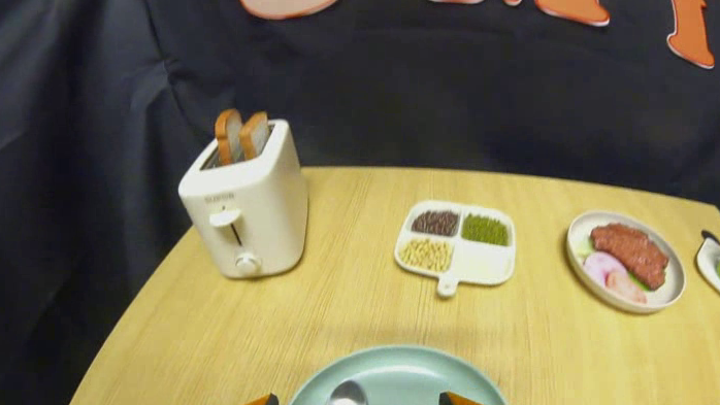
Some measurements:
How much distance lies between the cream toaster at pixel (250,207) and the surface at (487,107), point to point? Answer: 20.0 in.
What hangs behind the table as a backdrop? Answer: Dark fabric
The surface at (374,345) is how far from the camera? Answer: 12.7 in.
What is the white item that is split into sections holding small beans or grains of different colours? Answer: It is a divided dish with a small tab on its edge.
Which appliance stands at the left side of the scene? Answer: A white toaster
